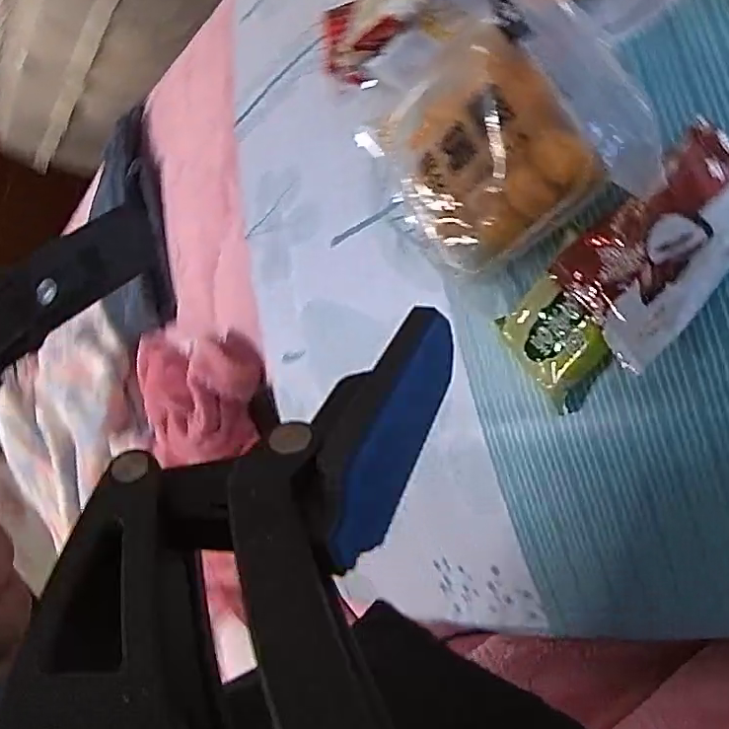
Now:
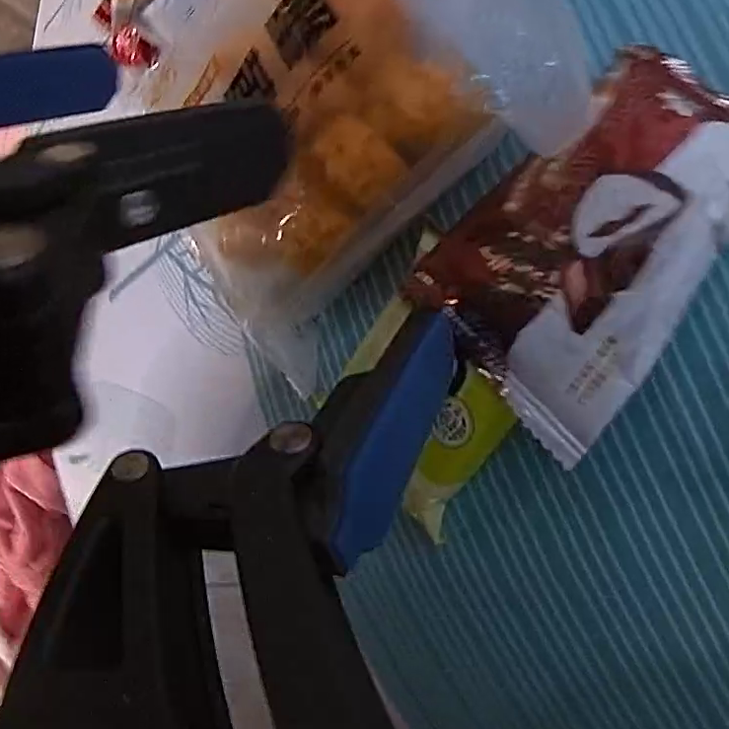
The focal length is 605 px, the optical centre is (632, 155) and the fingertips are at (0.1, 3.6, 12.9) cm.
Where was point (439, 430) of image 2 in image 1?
[567, 346]
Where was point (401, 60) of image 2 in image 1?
[552, 139]
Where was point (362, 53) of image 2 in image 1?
[529, 133]
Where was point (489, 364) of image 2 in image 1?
[596, 315]
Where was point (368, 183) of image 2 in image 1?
[534, 206]
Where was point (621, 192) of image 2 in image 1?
[675, 225]
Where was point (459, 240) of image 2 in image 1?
[585, 242]
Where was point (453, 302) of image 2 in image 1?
[578, 279]
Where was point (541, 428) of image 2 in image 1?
[622, 353]
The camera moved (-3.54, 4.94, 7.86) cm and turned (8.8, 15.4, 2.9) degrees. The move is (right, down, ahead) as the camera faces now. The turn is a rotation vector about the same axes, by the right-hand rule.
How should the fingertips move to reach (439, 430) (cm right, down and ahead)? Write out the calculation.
In image 1: (567, 346)
Lens distortion: too large to triangulate
Depth by eye ~ 12.1 cm
Right of the camera ~ -4.3 cm
Down from the camera ~ 6.2 cm
Offset = (right, down, depth) - fingertips = (-4.3, 6.2, 12.1) - (0.1, 3.6, 12.9) = (-4.4, 2.6, -0.8) cm
Would closing now pinch that exact spot? no
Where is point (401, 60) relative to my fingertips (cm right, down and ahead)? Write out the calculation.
In image 1: (552, 139)
Lens distortion: noticeable, but triangulation still works here
Corrected for the turn = (552, 139) rotated by (-8.8, -15.4, -2.9) degrees = (376, 244)
Shift in y = 244 - 60 = 184 px
Pixels from centre = 244 - 155 = 89 px
Depth = (focal length * move down - pixels from centre * move ahead) / shift = (605 * 4.94 - 89 * 7.86) / 184 = (2988.7 - 699.54) / 184 = 2289.16 / 184 = 12.4 cm
Right of the camera ~ -5.0 cm
Down from the camera ~ -2.1 cm
Offset = (right, down, depth) - fingertips = (-5.0, -2.1, 12.4) - (0.1, 3.6, 12.9) = (-5.1, -5.7, -0.5) cm
Would closing now pinch that exact spot? no
